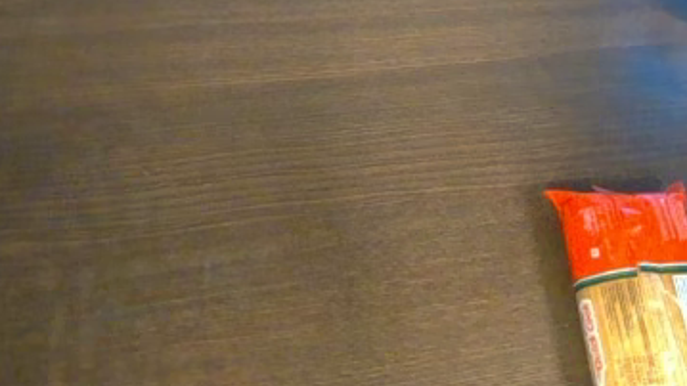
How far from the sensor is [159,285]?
39.1 cm

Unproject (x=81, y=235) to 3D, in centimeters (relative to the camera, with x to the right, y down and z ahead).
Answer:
(-16.2, 2.7, 40.9)

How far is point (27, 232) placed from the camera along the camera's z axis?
0.412 metres

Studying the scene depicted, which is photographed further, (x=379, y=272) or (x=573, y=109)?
(x=573, y=109)

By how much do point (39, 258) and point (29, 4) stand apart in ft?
0.688

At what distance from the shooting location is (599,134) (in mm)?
426

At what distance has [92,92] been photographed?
45.8cm

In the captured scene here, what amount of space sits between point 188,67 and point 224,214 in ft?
0.403

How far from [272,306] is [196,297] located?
47 millimetres

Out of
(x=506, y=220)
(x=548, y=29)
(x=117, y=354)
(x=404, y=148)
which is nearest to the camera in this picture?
(x=117, y=354)

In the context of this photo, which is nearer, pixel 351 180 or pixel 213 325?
pixel 213 325

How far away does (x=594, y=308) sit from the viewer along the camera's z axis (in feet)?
1.130

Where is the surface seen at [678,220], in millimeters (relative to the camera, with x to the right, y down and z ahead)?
(204, 17, 357)

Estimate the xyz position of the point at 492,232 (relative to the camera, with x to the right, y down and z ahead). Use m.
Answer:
(0.097, 0.026, 0.396)

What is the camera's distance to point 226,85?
457 millimetres

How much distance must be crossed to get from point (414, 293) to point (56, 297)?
214mm

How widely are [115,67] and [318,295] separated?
8.94 inches

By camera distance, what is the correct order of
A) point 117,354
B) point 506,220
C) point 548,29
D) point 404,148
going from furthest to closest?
point 548,29 → point 404,148 → point 506,220 → point 117,354

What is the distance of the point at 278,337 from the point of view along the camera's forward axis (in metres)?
0.372

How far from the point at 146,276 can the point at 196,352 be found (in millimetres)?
59

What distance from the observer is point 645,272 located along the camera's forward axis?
1.116 feet

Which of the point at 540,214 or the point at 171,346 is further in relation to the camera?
the point at 540,214

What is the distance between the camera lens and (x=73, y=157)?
43.5 centimetres
